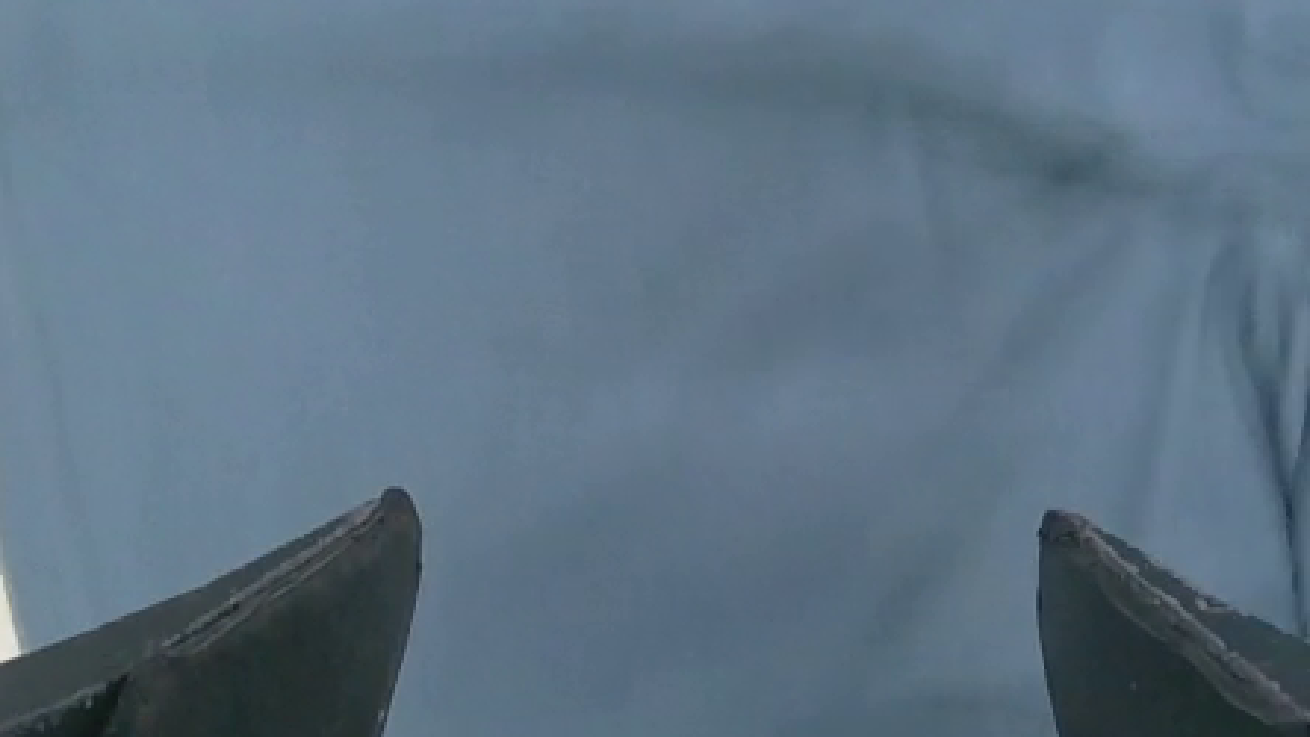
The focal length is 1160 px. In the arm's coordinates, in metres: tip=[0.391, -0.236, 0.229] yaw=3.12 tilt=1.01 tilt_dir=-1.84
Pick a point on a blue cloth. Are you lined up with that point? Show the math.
Blue cloth: at (744, 237)
Spot straight below the gripper: (491, 500)
Offset right in the picture ≈ 0.080 m
Offset up in the picture ≈ 0.089 m
Picture right, in the arm's axes = (cos(yaw), sin(yaw)) = (cos(3.12), sin(3.12)) = (-1.000, 0.022)
Picture up, in the arm's axes = (-sin(yaw), cos(yaw)) = (-0.022, -1.000)
Move = offset right × picture right + offset up × picture up = 0.080 × (-1.000, 0.022) + 0.089 × (-0.022, -1.000) = (-0.082, -0.087) m
Goal = tip + move = (0.391, -0.236) + (-0.082, -0.087) = (0.309, -0.323) m
Length of the move = √((-0.082)² + (-0.087)²) = 0.120 m
Lined up (within 0.02 m)? 0.120 ≥ 0.02, so no
